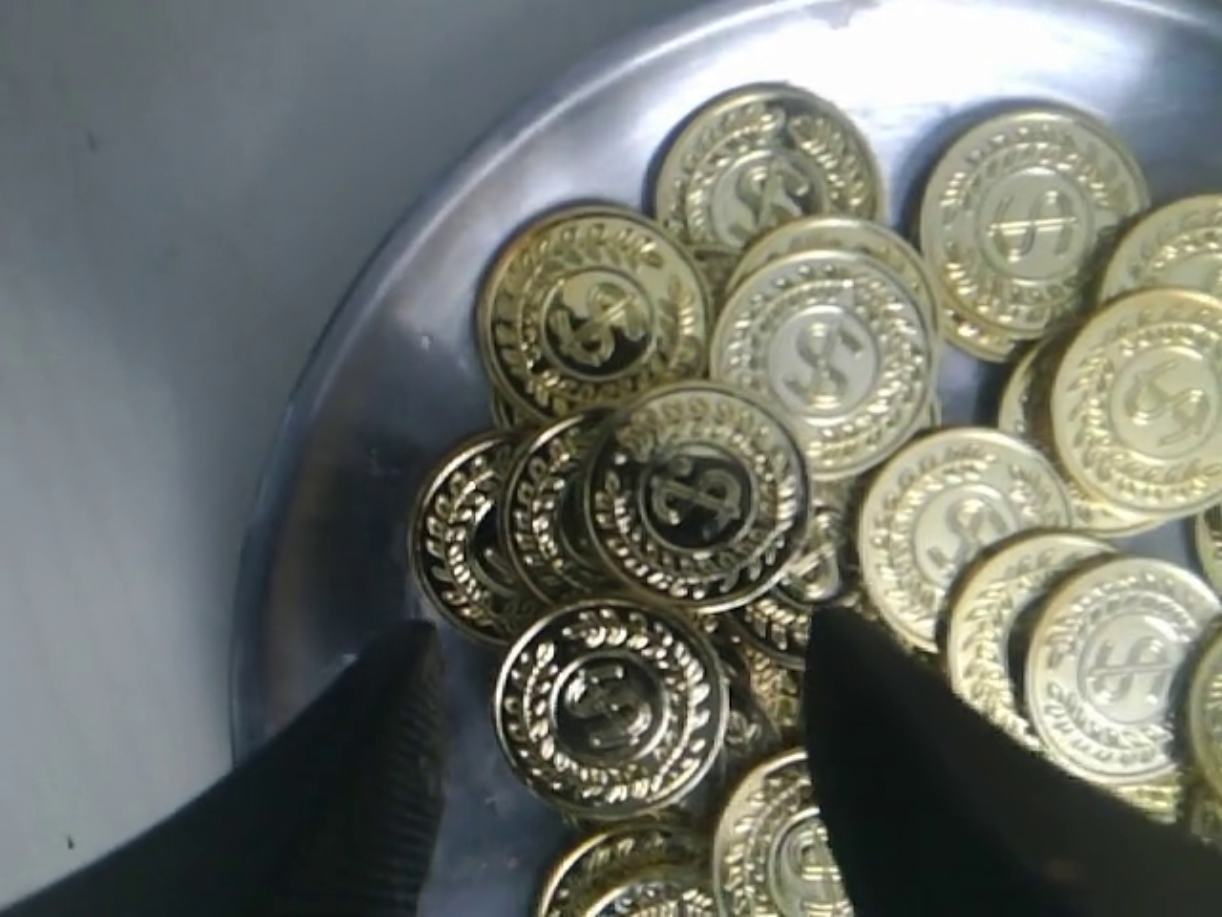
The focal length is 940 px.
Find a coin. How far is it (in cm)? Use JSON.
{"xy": [697, 488], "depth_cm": 13.9}
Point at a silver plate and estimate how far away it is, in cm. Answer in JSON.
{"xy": [392, 390], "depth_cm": 13.9}
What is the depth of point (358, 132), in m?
0.147
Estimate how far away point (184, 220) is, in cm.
14.6
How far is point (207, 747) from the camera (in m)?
0.145
